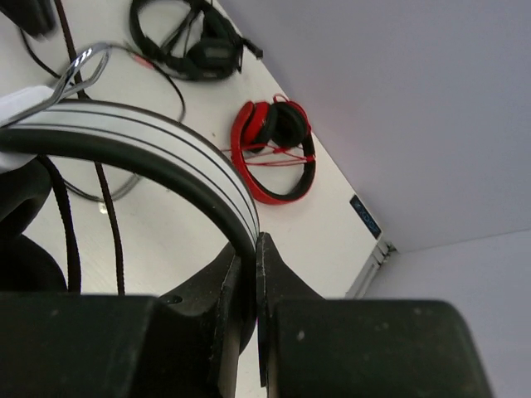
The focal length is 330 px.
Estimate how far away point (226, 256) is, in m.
0.110
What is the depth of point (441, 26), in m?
0.471
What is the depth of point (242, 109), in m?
0.541
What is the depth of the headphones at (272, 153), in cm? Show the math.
True size ≈ 17.2 cm
Edges: (264, 102), (281, 204)
Size in the image = √((281 − 264)² + (204 − 102)²) = 103 px
Distance = focal length × true size / size in the image = 330 × 17.2 / 103 = 55.1 cm
